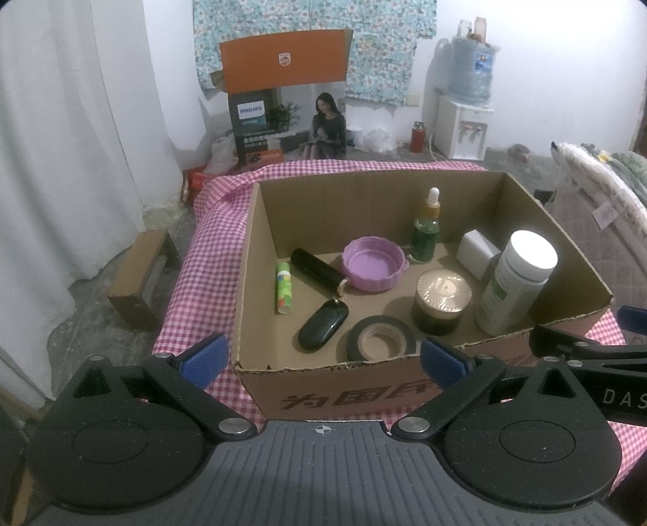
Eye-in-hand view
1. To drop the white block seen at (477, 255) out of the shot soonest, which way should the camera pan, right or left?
left
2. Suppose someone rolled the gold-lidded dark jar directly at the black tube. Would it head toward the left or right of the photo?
left
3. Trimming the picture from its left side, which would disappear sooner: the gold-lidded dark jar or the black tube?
the black tube
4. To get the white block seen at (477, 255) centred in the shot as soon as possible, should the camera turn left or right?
right
